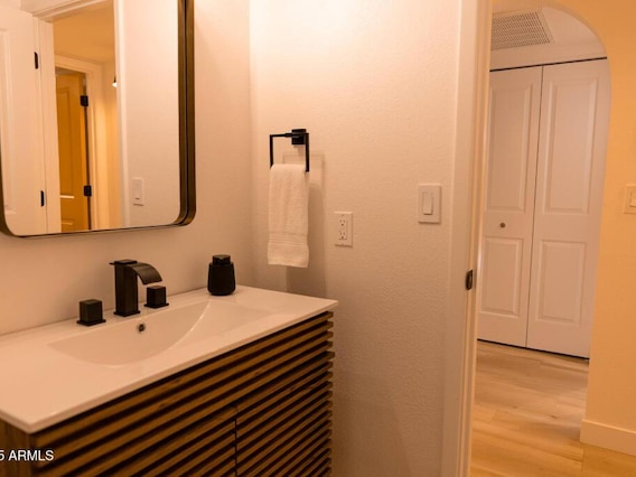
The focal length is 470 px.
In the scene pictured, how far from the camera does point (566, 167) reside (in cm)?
336

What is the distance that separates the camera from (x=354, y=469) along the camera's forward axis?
5.70 feet

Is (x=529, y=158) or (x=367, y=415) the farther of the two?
(x=529, y=158)

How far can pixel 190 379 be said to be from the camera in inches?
40.9

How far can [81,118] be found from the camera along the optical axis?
1.32 meters

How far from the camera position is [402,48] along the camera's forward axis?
5.04 feet

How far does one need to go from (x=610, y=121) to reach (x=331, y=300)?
5.41 feet

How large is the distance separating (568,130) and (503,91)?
1.84 feet

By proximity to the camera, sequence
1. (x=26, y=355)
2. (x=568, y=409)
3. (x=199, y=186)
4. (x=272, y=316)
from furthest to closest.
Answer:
(x=568, y=409), (x=199, y=186), (x=272, y=316), (x=26, y=355)

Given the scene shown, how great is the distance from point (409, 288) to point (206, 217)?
0.77m

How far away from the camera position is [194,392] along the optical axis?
1050mm

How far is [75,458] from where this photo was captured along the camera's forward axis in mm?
832

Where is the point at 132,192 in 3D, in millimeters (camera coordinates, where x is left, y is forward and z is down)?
(577, 1481, -145)

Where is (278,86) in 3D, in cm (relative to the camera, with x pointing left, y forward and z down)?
(15, 181, -58)

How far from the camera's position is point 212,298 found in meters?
1.56

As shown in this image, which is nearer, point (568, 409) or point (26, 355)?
point (26, 355)

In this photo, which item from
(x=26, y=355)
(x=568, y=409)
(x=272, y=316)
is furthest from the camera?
(x=568, y=409)

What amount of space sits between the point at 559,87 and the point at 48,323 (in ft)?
11.4

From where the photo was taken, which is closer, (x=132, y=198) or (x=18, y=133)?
(x=18, y=133)

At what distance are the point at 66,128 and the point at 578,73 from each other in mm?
3309

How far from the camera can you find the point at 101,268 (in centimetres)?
138

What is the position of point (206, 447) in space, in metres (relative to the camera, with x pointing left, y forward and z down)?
(0.26, 1.10, 0.49)

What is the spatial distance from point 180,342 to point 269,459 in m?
0.43
